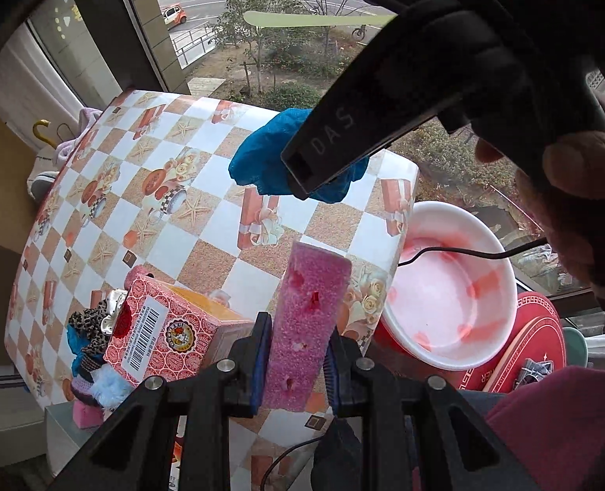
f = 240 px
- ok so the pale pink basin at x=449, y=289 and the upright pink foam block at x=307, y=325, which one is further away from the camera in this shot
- The pale pink basin, I'd say.
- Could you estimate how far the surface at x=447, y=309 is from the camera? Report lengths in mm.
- I'd say 520 mm.
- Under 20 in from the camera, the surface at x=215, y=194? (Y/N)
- Y
